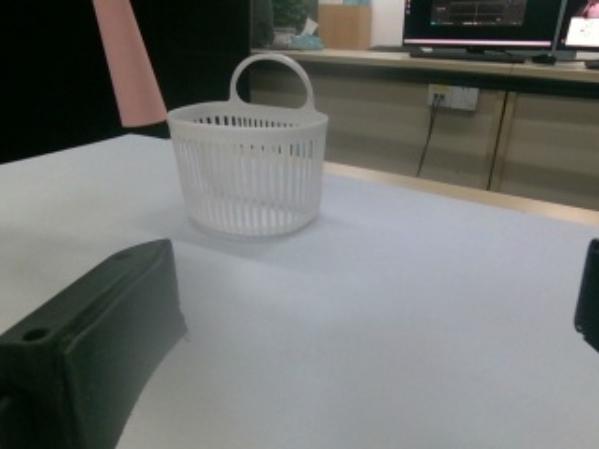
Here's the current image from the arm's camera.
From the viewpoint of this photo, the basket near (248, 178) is 12.5 in away.
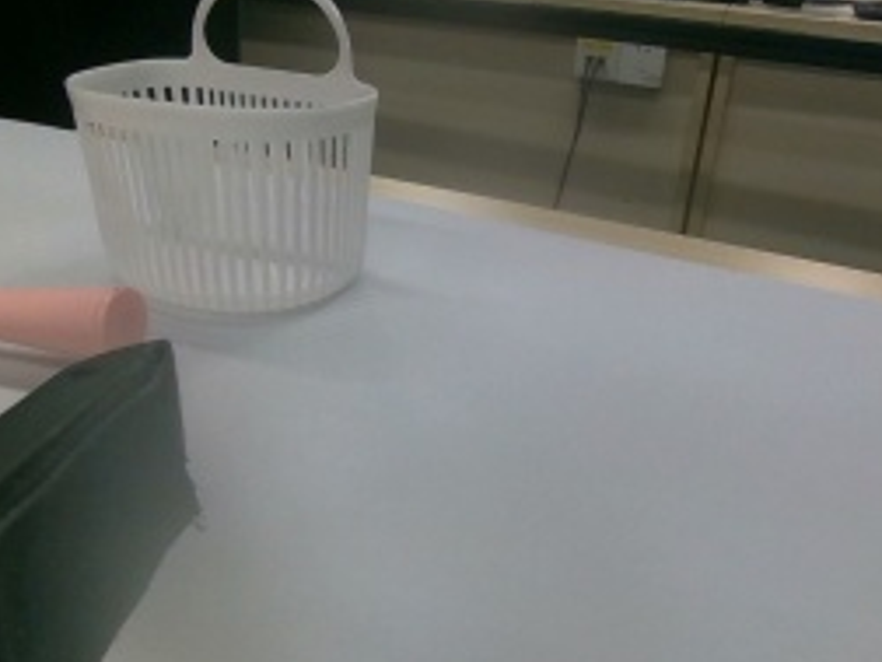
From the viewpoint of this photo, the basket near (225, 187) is 12.3 in away.
